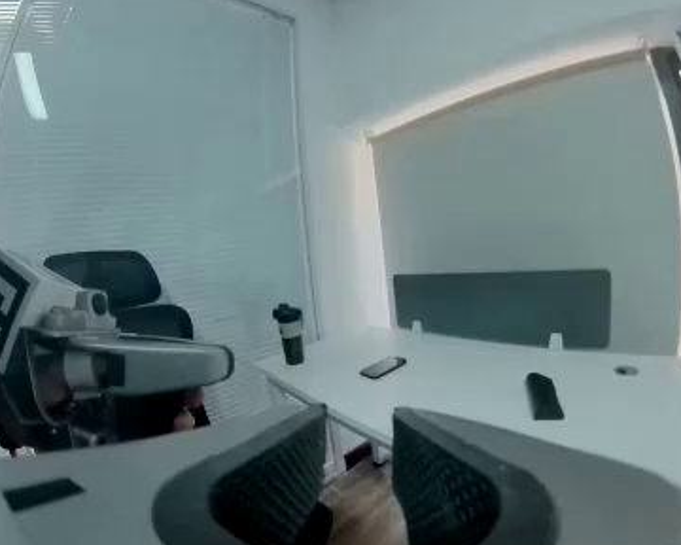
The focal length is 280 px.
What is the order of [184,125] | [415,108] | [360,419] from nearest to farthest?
[360,419], [184,125], [415,108]

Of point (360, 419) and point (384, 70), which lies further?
point (384, 70)

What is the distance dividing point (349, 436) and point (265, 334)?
74.0cm

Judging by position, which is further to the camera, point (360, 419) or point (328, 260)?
point (328, 260)

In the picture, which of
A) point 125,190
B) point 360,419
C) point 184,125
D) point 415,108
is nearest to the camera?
point 360,419

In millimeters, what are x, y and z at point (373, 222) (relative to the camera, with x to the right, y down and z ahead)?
(173, -263, 1472)

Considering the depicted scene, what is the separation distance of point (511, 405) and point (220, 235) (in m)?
1.061

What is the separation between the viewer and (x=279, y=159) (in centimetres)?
120.8

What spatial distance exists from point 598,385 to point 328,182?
1287 millimetres

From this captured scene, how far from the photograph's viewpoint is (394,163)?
1.323 meters

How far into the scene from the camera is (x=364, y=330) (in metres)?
1.345

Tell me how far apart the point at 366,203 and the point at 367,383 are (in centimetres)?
97.9

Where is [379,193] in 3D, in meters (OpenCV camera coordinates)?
(0.196, -0.400, 1.412)

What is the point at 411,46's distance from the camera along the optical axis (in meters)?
1.033

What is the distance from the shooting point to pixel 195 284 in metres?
0.974

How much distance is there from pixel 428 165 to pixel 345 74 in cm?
70.6

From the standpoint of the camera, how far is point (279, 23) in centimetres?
121.1

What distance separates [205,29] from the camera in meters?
0.980

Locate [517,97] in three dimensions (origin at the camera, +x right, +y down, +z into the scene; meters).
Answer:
(0.670, -0.671, 0.871)

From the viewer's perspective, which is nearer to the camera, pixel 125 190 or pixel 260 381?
pixel 125 190

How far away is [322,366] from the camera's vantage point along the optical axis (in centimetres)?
95.1

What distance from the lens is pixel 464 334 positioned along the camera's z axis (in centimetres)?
97.4

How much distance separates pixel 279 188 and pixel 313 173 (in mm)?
197
